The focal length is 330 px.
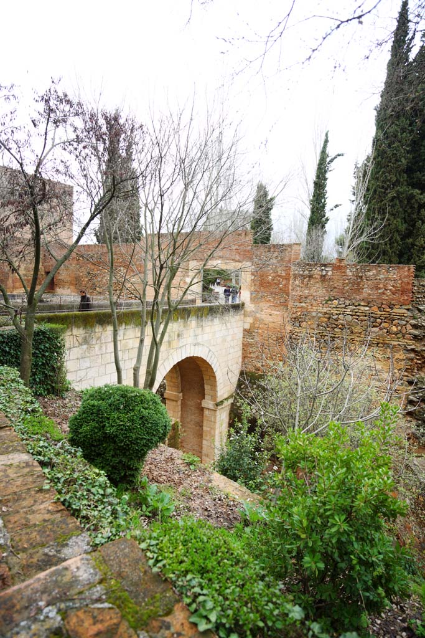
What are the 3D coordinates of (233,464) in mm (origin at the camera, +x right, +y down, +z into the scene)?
(358, 2534, 5684)

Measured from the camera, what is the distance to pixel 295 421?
14.9ft

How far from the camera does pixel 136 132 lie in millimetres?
4816

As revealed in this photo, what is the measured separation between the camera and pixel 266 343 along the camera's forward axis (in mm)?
11391

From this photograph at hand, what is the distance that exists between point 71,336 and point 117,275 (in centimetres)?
272

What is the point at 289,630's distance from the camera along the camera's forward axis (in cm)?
140

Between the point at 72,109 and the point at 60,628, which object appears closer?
the point at 60,628

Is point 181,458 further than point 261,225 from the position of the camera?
No

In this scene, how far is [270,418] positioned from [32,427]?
14.2ft

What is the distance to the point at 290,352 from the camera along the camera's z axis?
5.80m

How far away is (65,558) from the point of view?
1444mm

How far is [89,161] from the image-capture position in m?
4.68

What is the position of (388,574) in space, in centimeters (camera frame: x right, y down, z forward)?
(95, 138, 176)

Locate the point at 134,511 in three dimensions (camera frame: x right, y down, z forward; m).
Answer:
(-0.69, 1.68, 2.85)

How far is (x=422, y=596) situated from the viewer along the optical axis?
2371mm

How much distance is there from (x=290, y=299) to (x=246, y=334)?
81.8 inches

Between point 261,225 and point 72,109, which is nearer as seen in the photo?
point 72,109

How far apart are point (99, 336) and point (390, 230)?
10.6m

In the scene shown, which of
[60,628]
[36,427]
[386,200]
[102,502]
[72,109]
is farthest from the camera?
[386,200]

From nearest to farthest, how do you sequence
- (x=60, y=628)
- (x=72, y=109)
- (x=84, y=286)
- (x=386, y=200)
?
(x=60, y=628)
(x=72, y=109)
(x=386, y=200)
(x=84, y=286)

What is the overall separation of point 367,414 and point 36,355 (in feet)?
18.0

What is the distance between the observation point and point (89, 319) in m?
5.75

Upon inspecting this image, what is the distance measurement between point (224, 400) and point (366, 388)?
519cm
